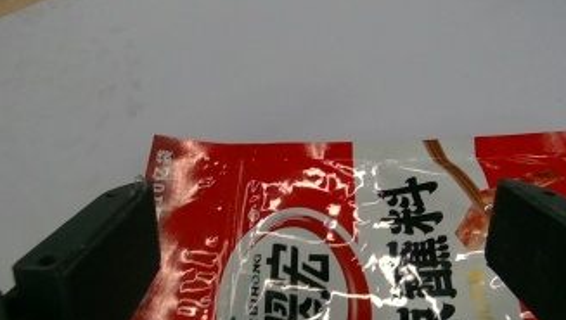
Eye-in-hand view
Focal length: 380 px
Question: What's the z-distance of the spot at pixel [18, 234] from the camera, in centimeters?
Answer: 20.3 centimeters

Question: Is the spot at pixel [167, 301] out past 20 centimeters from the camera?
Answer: no

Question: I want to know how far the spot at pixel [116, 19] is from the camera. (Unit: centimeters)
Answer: 30.6 centimeters

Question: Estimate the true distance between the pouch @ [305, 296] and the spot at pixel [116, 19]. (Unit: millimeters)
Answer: 268 millimeters

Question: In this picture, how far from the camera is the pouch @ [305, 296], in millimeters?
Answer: 157 millimeters

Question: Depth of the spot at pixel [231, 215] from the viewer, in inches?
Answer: 7.0 inches

